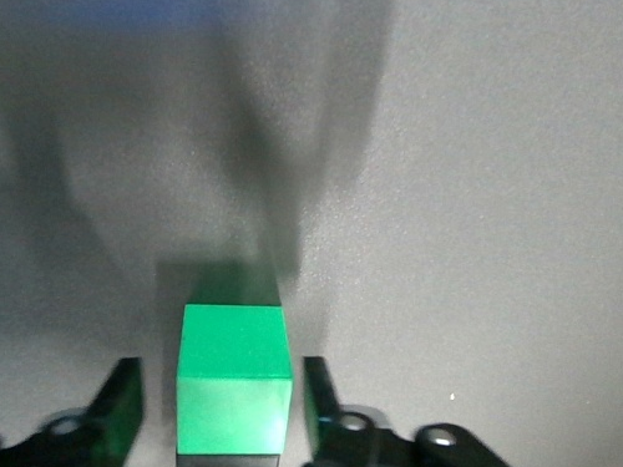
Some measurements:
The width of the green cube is 3.1 centimeters.
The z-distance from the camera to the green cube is 13.3 centimeters.
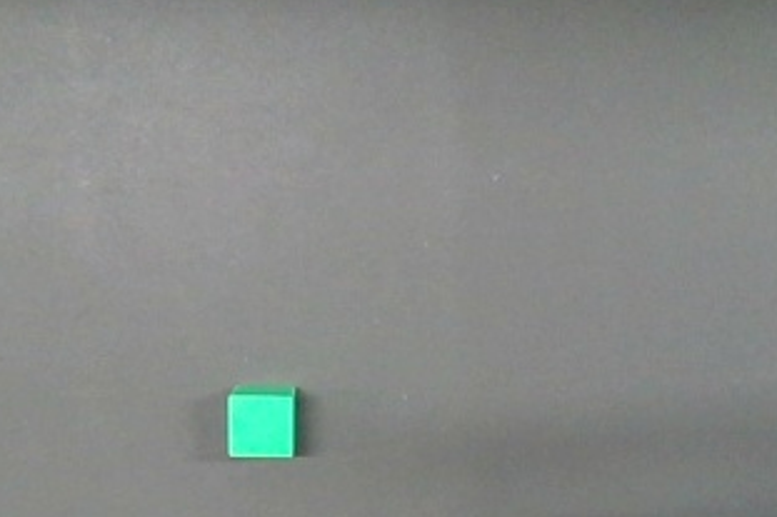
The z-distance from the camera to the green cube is 55.2 centimeters.
